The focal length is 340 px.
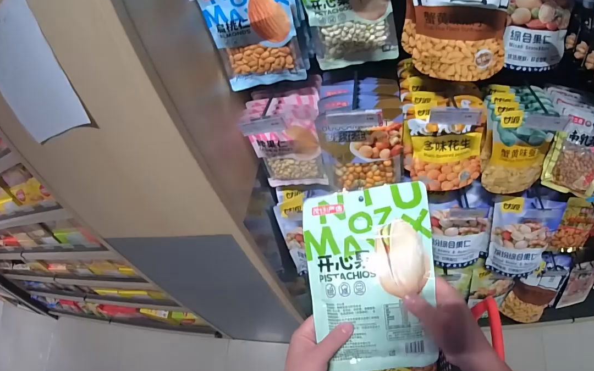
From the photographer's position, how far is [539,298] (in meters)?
0.96

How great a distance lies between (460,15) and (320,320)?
540 mm

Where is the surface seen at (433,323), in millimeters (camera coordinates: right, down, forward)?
(159, 163, 350)

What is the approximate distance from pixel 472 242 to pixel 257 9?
0.87 meters

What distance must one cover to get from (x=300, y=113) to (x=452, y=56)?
331mm

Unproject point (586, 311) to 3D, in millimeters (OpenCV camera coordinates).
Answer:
(1292, 530, 1014)

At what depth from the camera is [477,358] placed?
0.32 meters

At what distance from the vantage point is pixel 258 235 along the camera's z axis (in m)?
0.99

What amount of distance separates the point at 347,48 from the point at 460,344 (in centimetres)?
56.9

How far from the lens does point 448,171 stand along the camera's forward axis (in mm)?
709

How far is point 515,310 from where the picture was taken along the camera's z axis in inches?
42.12

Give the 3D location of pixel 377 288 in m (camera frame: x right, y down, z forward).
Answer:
(0.100, 0.129, 0.400)

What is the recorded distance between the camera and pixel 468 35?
0.49 m

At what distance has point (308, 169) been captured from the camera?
0.83 m

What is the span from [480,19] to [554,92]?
328mm

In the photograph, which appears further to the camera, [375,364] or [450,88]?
[450,88]

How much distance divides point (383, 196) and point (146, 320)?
1554 millimetres

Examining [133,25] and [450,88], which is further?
[450,88]

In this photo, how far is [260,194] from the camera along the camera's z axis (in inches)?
37.76

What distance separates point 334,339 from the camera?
1.282 ft
